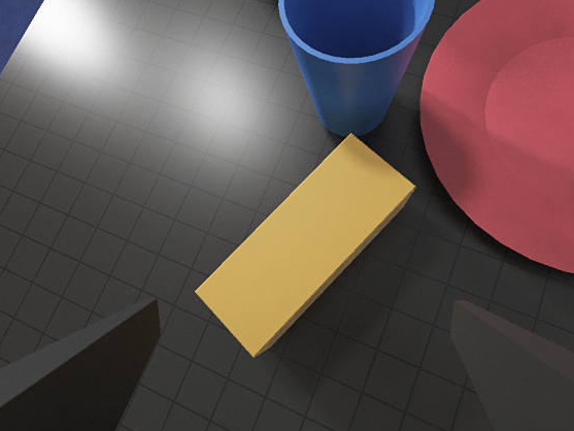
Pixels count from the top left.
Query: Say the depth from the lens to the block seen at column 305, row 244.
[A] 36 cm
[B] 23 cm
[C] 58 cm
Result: B
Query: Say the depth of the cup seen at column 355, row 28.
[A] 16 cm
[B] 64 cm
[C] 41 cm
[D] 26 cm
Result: D
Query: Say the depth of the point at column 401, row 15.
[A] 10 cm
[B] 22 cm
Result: B
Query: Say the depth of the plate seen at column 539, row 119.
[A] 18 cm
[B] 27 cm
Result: B
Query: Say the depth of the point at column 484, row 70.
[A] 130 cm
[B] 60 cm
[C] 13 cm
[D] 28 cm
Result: D
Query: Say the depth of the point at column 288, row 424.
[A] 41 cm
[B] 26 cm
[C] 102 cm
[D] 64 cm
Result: B
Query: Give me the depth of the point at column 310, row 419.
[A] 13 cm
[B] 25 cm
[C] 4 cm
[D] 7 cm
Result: B
